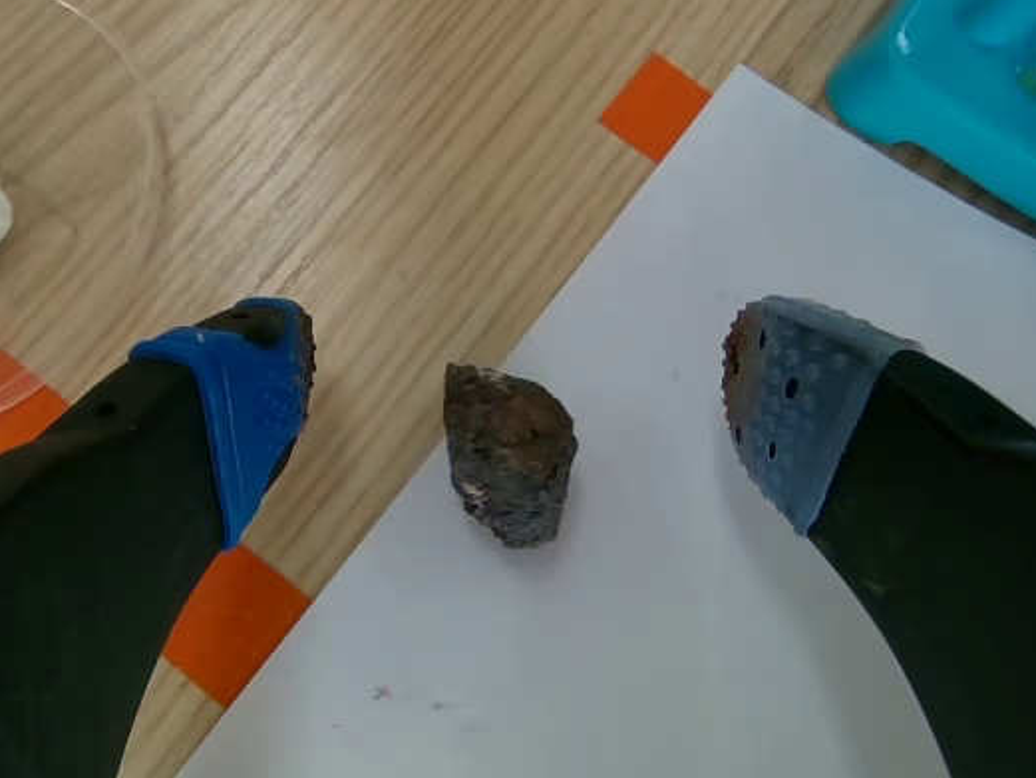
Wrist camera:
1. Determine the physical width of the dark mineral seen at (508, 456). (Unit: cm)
Probably around 1.8 cm.
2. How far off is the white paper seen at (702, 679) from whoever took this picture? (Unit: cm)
The camera is 12.0 cm from the white paper seen at (702, 679).
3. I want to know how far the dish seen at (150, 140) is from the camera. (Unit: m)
It's 0.141 m away.
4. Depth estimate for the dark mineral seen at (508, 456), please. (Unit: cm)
I'd estimate 10.7 cm.
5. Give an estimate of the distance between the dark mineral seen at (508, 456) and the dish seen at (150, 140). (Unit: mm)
Straight line: 88 mm.
